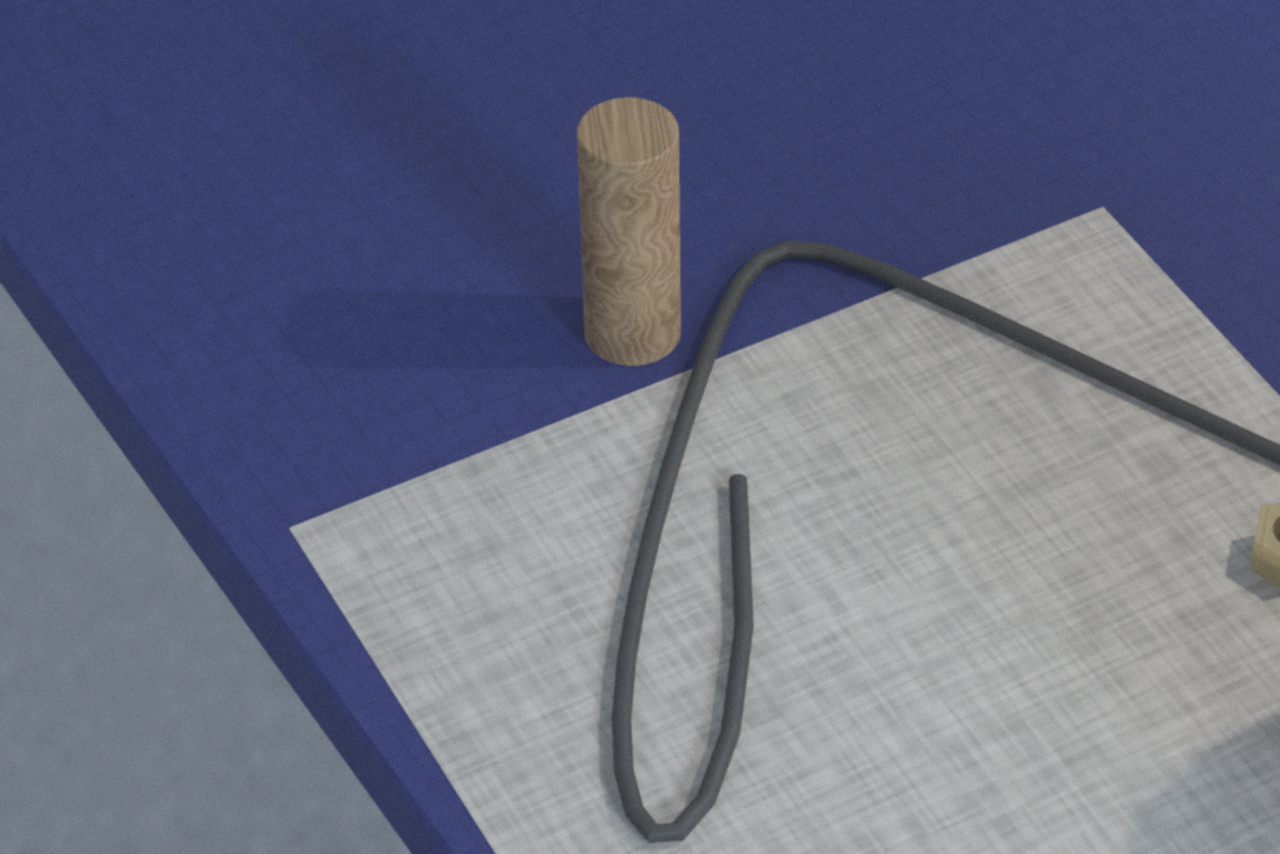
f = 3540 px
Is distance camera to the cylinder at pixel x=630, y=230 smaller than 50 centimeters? Nope.
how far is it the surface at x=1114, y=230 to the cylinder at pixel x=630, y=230 18.6 centimeters.
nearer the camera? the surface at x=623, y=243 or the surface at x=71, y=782 The surface at x=623, y=243.
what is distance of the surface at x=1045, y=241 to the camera 120.6 centimeters.
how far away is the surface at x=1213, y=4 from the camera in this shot 129.2 centimeters.
